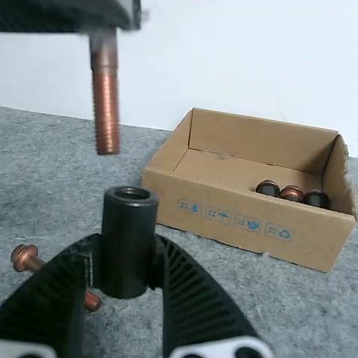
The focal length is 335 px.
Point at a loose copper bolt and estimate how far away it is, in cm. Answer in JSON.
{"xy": [26, 257], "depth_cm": 24.2}
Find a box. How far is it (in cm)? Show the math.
Position in the image: (312, 239)
Edges: (156, 152), (355, 208)
Span in pixels = √((355 − 156)² + (208 − 152)²) = 207 px
Actual span ≈ 15.7 cm
Distance = focal length × actual span / span in pixels = 335 × 15.7 / 207 = 25.4 cm
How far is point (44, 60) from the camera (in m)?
0.474
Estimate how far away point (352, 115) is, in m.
0.381
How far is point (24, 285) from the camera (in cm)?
9.3
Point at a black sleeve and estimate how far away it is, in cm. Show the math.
Position in the image: (128, 239)
Edges: (113, 297), (137, 187)
Span in pixels = √((137 − 113)² + (297 − 187)²) = 113 px
Actual span ≈ 3.9 cm
Distance = focal length × actual span / span in pixels = 335 × 3.9 / 113 = 11.6 cm
